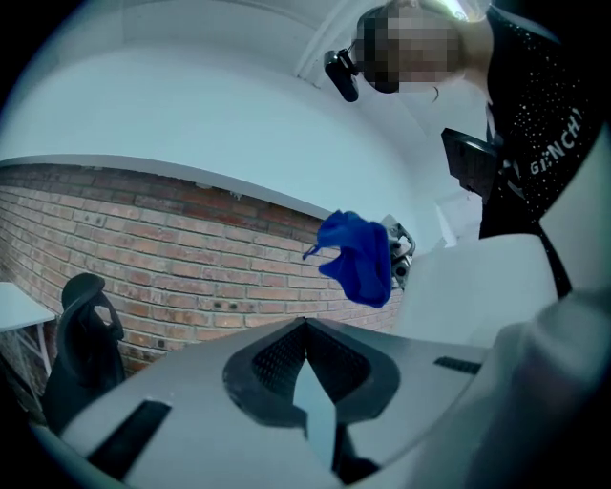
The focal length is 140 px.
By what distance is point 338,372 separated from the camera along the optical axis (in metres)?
0.068

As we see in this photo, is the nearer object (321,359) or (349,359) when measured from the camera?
(349,359)

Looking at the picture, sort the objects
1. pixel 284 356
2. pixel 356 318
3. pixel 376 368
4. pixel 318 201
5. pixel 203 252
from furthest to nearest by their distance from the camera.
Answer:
pixel 356 318 > pixel 318 201 > pixel 203 252 > pixel 284 356 > pixel 376 368

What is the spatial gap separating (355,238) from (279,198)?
19.99 inches

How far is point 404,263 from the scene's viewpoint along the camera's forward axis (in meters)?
0.227

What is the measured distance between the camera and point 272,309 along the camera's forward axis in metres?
0.603

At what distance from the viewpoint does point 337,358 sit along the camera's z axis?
0.231 ft

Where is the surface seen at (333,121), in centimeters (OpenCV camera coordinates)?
(22.0, -97.3, 90.7)

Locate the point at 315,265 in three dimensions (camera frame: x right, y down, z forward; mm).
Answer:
(54, 101, 760)

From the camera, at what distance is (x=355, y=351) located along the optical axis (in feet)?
0.197

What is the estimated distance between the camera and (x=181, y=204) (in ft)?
1.566

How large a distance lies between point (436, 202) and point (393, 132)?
1217 mm

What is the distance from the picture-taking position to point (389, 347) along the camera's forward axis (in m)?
0.060

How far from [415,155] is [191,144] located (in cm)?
275.8

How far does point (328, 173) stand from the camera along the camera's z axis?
74.4 cm

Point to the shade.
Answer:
(361, 262)

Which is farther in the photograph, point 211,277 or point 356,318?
point 356,318

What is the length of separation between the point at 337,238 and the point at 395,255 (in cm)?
13.4
